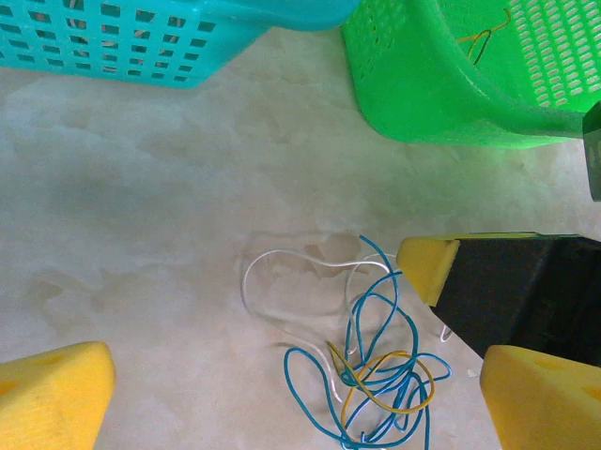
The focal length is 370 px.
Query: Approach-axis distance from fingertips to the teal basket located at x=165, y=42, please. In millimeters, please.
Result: 92 mm or so.
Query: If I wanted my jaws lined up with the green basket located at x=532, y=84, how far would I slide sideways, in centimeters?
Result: About 21.8 cm right.
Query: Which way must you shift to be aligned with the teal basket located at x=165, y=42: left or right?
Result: Should be left.
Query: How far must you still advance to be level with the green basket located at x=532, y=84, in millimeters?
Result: The green basket located at x=532, y=84 is 295 mm ahead.
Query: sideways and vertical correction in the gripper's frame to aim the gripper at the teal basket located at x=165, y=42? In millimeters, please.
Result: Move the gripper 52 mm left and 74 mm up.
